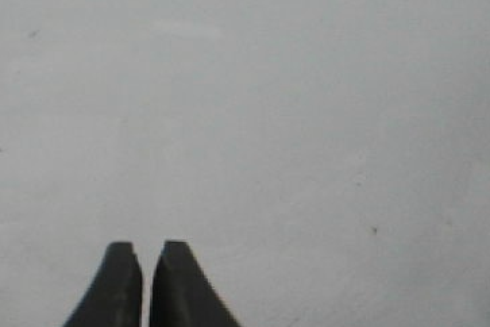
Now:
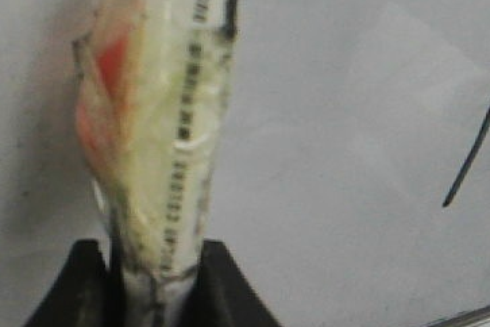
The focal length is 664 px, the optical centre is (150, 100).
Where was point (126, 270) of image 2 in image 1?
moved
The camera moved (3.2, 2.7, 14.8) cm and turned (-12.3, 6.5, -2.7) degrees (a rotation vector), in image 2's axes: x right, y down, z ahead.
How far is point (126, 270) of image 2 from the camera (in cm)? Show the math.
Same point in image 1: it moved, so can't triangulate
Depth by eye: about 9.5 cm
